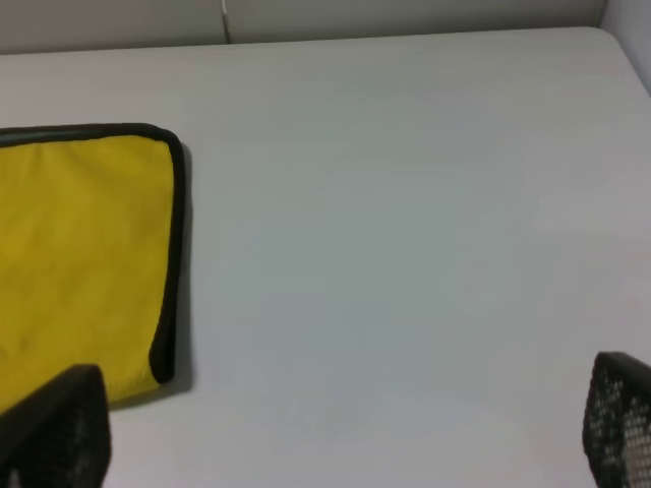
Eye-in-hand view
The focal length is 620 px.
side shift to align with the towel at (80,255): left: 7.0 in
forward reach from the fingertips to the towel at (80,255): 13.2 in
